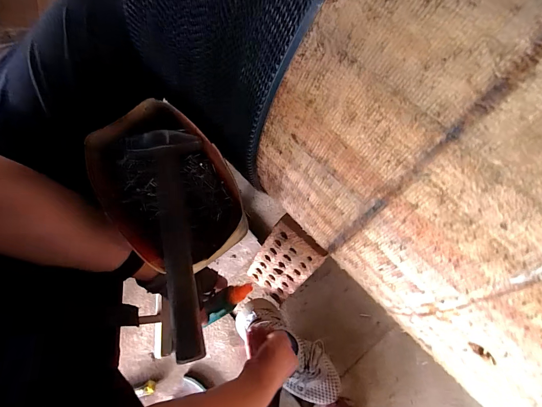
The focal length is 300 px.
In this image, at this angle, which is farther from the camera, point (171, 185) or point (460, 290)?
point (171, 185)

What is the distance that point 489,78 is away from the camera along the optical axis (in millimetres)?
180

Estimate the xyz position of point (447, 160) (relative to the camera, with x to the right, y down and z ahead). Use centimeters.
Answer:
(12.0, -2.9, 20.7)

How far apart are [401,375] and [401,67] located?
2.315 feet

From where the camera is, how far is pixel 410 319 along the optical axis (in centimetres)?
33.2

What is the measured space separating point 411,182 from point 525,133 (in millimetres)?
71

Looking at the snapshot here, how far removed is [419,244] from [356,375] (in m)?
0.585

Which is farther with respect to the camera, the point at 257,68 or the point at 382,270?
the point at 382,270

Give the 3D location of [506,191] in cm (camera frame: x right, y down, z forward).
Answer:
(14.9, -0.8, 19.3)

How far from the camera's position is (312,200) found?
32.1cm

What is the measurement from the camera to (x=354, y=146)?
244 millimetres

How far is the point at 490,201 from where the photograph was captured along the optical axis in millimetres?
200

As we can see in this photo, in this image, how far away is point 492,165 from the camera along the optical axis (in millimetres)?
193

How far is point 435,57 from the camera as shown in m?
0.191

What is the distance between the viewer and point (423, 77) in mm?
198

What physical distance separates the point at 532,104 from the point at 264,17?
0.193 m

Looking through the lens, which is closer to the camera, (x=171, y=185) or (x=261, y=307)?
(x=171, y=185)

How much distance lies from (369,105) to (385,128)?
0.066 feet

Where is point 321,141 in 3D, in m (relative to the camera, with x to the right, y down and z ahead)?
(0.043, -0.054, 0.262)

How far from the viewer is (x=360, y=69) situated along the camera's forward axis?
0.217m

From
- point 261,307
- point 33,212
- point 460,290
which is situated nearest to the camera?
point 460,290

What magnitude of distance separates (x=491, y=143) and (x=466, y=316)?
0.485 feet

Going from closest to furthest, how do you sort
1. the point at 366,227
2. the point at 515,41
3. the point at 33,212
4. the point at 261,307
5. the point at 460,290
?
the point at 515,41 < the point at 460,290 < the point at 366,227 < the point at 33,212 < the point at 261,307
